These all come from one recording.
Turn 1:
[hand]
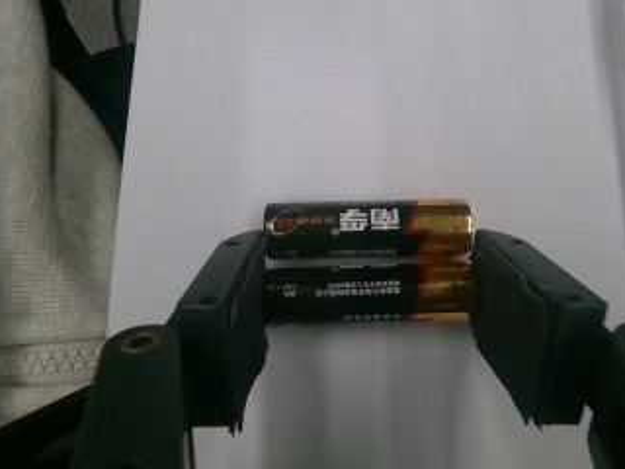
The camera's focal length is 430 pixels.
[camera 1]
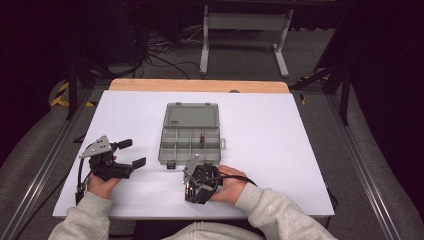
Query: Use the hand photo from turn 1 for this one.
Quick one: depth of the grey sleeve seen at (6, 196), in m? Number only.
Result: 0.138
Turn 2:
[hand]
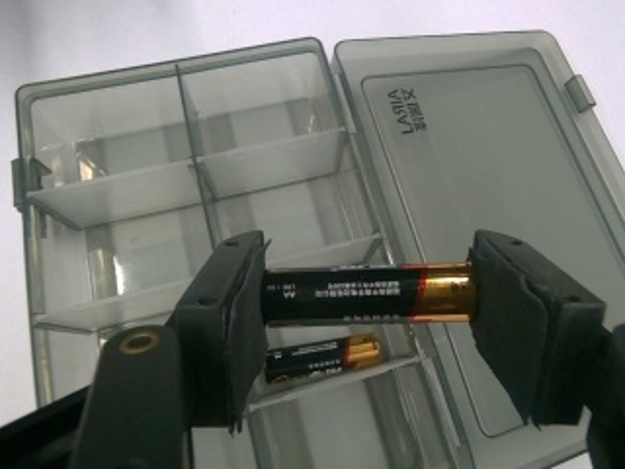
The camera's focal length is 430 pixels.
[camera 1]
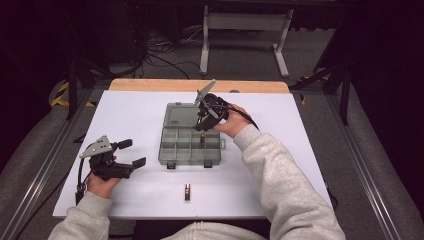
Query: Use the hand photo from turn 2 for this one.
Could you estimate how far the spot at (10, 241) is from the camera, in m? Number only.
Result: 0.202
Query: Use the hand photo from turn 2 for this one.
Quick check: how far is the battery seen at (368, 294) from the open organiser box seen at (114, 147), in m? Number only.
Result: 0.183
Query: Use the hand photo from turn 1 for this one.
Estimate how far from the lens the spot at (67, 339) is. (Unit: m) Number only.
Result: 0.130
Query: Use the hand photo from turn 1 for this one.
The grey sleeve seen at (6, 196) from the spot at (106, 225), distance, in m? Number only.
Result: 0.032
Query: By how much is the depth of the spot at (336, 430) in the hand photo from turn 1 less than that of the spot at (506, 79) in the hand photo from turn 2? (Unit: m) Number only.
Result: 0.128
